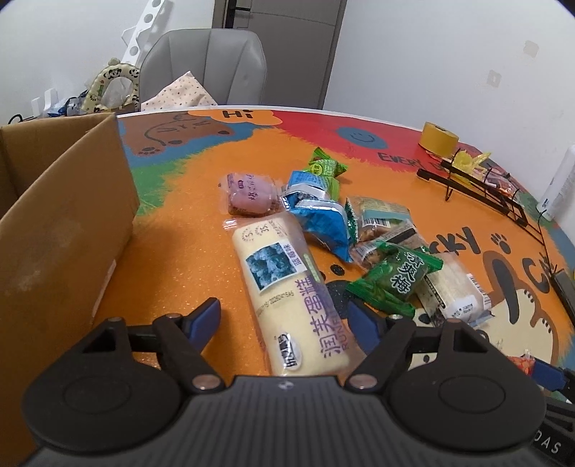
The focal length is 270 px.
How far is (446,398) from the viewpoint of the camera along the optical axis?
0.047 meters

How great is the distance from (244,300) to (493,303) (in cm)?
23.5

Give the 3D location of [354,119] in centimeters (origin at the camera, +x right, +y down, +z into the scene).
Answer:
(14.3, -25.2, 50.6)

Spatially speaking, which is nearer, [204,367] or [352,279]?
[204,367]

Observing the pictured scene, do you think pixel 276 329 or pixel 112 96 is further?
pixel 112 96

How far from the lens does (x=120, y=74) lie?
1.057 meters

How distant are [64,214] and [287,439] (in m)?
0.131

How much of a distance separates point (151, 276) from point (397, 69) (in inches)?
53.63

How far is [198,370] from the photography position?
0.212 ft

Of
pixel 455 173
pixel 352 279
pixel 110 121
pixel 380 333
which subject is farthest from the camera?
pixel 455 173

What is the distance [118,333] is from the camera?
77 mm

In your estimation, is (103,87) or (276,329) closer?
(276,329)

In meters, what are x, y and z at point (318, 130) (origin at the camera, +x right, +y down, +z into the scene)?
(0.055, -0.182, 0.416)

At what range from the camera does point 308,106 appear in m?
1.865

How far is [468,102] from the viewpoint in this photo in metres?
0.697

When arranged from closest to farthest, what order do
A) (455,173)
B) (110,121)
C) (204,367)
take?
(204,367), (110,121), (455,173)

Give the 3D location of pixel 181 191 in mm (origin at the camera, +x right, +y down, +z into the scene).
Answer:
(-102, -48, 247)

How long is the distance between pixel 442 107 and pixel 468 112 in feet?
0.454

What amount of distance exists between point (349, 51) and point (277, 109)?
141.5 centimetres

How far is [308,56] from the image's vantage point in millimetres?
1579

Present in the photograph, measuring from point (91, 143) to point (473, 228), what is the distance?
15.67 inches

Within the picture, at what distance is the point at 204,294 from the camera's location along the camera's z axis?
0.171m

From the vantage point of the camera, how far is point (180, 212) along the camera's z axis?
22.5 cm
